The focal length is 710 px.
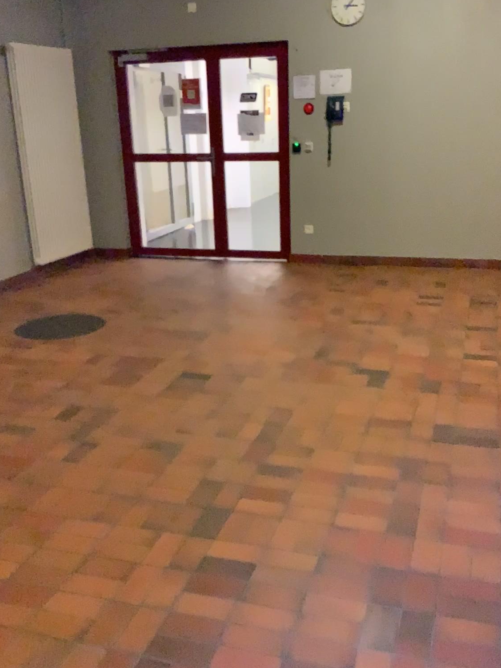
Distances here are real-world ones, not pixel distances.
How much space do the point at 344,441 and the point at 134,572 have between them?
1307mm

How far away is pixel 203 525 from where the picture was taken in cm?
275

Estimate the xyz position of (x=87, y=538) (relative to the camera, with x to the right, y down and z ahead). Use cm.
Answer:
(-61, 77, 267)

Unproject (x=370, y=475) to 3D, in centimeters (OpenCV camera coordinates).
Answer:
(52, 61, 309)

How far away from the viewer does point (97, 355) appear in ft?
15.4

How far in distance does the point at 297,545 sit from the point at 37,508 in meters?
1.08

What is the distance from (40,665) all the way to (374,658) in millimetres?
961

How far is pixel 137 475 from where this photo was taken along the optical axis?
3138mm

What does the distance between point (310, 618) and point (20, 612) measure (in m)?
0.92

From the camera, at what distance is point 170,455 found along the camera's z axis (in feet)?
10.9

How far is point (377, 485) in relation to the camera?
118 inches

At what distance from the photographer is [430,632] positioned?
213cm

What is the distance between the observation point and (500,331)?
4886mm

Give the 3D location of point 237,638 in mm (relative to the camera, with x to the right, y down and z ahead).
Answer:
(-39, 916, 2138)

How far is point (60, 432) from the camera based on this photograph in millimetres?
3594

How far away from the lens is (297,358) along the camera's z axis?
4.54 m
